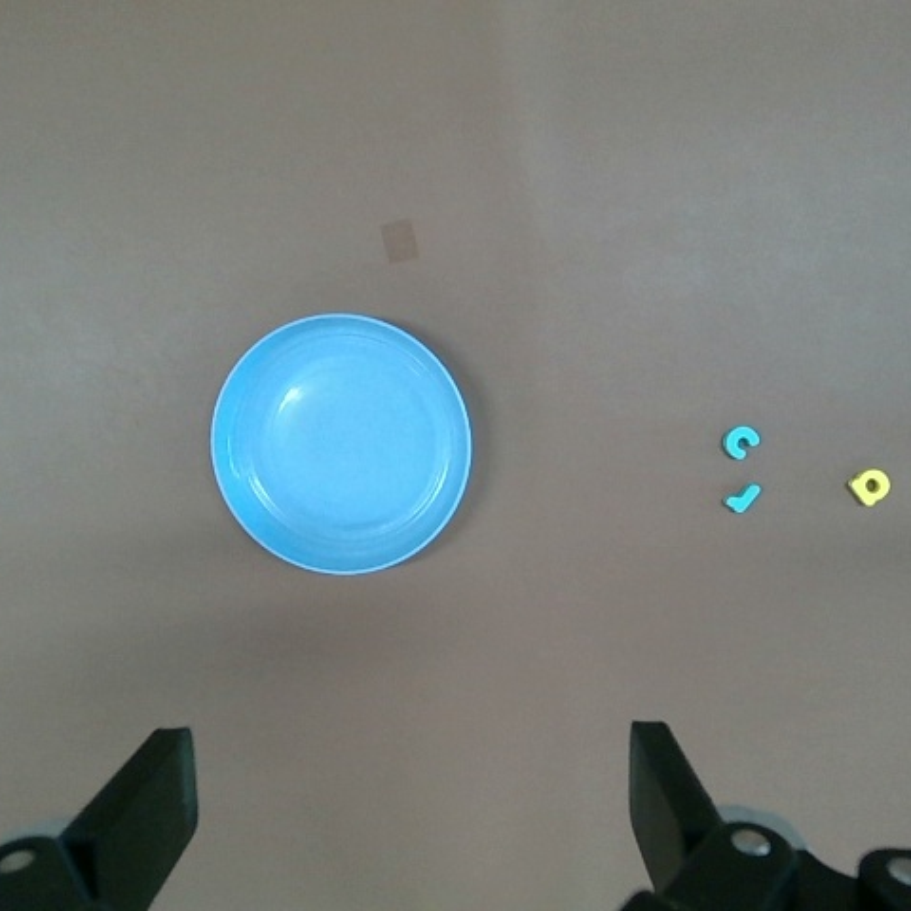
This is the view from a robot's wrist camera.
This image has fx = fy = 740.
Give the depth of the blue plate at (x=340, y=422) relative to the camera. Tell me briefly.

The blue plate at (x=340, y=422) has a depth from the camera of 57.3 cm.

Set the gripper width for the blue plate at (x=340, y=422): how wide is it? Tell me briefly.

The estimated width of the blue plate at (x=340, y=422) is 19.7 cm.

